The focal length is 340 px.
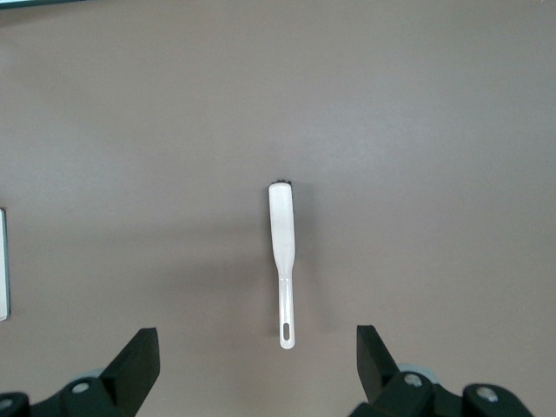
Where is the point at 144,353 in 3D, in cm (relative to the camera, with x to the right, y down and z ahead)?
(-5.5, 5.8, 13.4)

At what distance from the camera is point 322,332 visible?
2.115ft

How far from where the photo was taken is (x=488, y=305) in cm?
61.7

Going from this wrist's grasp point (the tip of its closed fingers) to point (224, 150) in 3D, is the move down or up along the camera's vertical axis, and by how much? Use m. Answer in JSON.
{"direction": "up", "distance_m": 0.169}

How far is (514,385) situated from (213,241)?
629 millimetres

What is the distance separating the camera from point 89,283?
667 millimetres

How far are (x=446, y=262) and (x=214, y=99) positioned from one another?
0.520 m

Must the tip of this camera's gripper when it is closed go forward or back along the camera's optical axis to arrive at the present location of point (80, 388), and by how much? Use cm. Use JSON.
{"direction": "back", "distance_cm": 5.5}

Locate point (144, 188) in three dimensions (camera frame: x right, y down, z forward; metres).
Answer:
(-0.259, -0.040, 0.640)

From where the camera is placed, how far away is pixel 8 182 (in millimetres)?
657

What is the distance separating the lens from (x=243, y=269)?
647 millimetres

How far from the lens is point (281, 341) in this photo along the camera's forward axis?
1.987 feet

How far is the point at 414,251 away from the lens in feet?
2.024

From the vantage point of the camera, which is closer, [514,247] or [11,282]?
[514,247]

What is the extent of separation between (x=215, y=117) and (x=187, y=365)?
48.8 centimetres

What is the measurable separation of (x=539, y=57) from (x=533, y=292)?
0.413m

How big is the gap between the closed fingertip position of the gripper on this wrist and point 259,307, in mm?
504

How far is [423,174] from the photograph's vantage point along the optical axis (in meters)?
0.602

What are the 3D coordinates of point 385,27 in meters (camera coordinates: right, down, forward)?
(0.183, -0.317, 0.580)

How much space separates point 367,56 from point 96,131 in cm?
51.7

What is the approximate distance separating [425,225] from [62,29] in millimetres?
762

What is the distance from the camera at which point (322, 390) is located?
0.654 m

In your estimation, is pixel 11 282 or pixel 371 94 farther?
pixel 11 282

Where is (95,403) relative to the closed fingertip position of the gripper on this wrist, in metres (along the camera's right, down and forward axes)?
(-0.044, -0.003, -0.066)

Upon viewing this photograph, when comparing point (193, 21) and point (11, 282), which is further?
point (11, 282)
